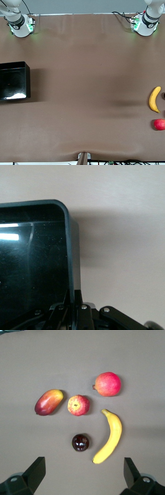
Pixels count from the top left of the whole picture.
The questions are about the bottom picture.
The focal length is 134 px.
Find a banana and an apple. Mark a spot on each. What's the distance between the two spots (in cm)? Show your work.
Banana: at (110, 436), depth ~ 43.0 cm
Apple: at (78, 405), depth ~ 41.0 cm
Offset across the image ~ 14.3 cm
Depth offset = 43.0 - 41.0 = 2.0 cm
Total distance = sqrt(offset across the image**2 + depth offset**2) = sqrt(14.3**2 + 2.0**2) = 14.4 cm
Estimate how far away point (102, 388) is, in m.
0.389
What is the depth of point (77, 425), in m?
0.490
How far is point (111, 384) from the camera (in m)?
0.381
